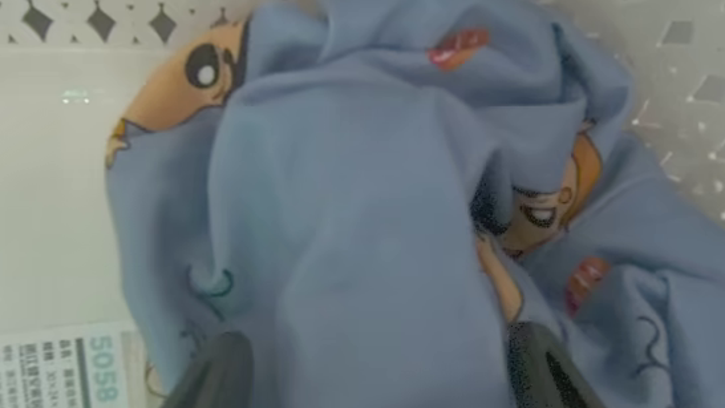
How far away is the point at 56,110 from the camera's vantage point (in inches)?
5.19

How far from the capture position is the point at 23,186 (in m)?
0.131

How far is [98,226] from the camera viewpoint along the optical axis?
13.5 centimetres

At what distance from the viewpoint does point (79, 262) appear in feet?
0.437

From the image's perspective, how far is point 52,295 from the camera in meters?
0.131

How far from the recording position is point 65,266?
5.22 inches

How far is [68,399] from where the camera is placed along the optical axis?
0.130 metres
